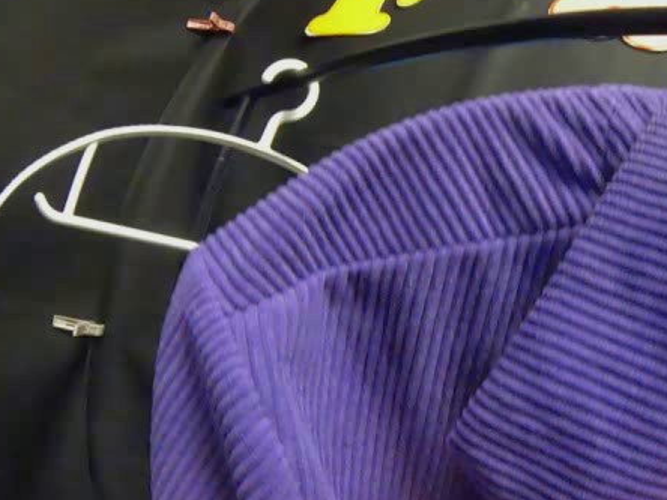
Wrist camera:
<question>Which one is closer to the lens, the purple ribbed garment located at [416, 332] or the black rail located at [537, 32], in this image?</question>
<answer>That's the purple ribbed garment.</answer>
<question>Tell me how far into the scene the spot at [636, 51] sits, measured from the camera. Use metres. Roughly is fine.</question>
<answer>0.61 m or so.</answer>
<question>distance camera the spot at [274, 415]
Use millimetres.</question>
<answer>119 mm.</answer>
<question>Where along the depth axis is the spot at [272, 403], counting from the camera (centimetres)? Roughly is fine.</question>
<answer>About 12 cm.</answer>
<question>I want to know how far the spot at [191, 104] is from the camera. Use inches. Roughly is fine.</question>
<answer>Approximately 38 in.</answer>
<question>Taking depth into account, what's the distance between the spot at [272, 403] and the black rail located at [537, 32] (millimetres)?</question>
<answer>approx 223 mm</answer>
